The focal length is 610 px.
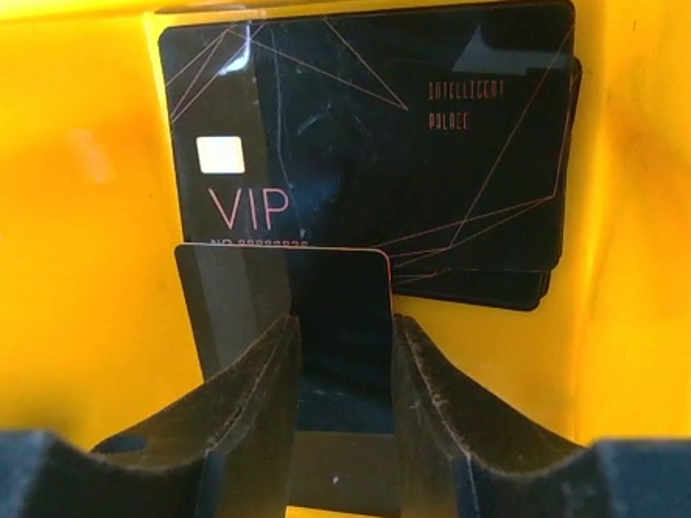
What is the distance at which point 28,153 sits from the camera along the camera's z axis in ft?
0.361

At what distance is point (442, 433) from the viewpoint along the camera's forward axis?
0.081 m

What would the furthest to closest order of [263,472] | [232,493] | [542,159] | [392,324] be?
[392,324]
[542,159]
[263,472]
[232,493]

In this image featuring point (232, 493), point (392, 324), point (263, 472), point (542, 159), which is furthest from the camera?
point (392, 324)

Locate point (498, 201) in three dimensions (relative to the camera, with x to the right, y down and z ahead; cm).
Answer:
(3.3, -1.2, 13.0)

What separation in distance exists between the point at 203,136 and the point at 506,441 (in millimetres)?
96

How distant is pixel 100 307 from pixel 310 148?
56mm

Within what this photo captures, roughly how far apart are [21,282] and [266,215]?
0.054 m

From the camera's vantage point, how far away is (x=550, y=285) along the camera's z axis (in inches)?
5.34

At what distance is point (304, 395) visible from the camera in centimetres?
16.2

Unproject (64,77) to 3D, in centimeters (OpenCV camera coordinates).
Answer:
(-5.3, -3.4, 11.5)

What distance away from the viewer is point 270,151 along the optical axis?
13.7cm

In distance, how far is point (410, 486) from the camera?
0.353 ft

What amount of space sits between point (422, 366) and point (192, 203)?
0.070 meters

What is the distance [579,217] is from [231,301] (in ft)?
0.278

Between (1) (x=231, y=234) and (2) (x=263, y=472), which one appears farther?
(1) (x=231, y=234)

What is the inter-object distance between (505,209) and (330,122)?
0.138 ft

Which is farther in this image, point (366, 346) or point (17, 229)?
point (366, 346)

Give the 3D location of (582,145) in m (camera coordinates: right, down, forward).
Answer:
(0.048, -0.023, 0.122)

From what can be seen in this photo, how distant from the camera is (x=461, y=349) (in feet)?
0.482

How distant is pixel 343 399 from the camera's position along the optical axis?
0.523 feet

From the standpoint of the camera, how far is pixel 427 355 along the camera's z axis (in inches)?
4.59

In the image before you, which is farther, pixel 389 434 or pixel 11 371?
pixel 389 434
